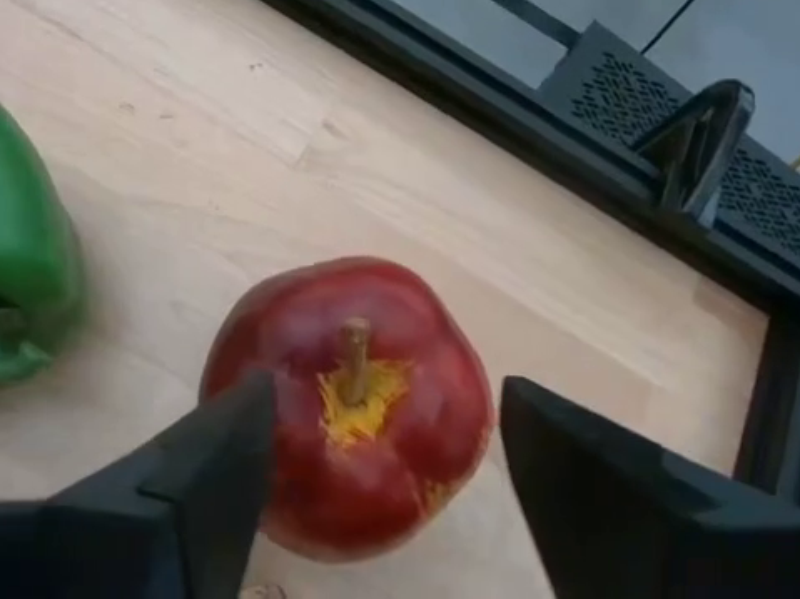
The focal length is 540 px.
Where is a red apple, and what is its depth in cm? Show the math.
Pixel: (343, 324)
Edges: (289, 273), (414, 533)
Size in pixels = √((414 − 289)² + (533 − 273)²) = 288 px
True size ≈ 6.8 cm
Depth = focal length × true size ÷ size in pixels = 540 × 6.8 ÷ 288 = 12.8 cm
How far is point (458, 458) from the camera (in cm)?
12.3
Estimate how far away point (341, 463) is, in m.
0.12
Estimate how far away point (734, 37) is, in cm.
159.8
